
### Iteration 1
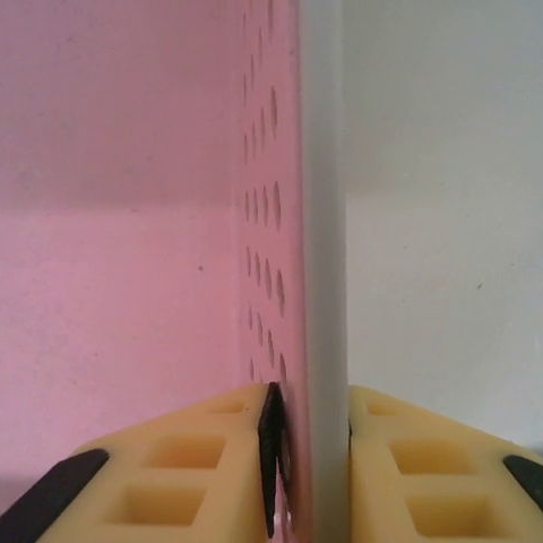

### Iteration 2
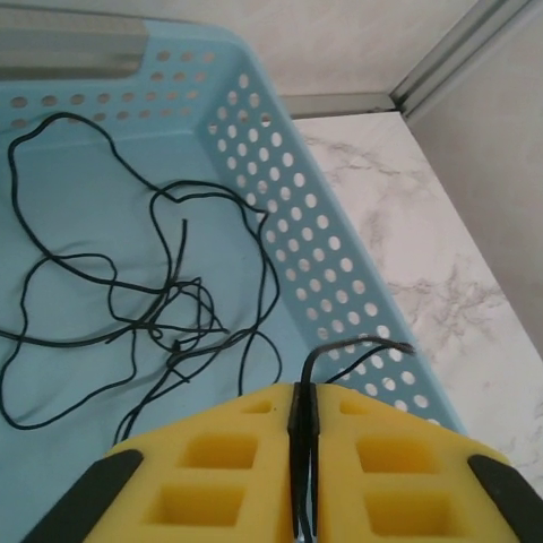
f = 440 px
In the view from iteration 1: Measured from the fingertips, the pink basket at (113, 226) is 3.1 inches away.
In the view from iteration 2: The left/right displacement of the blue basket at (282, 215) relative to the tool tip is 0.7 inches left.
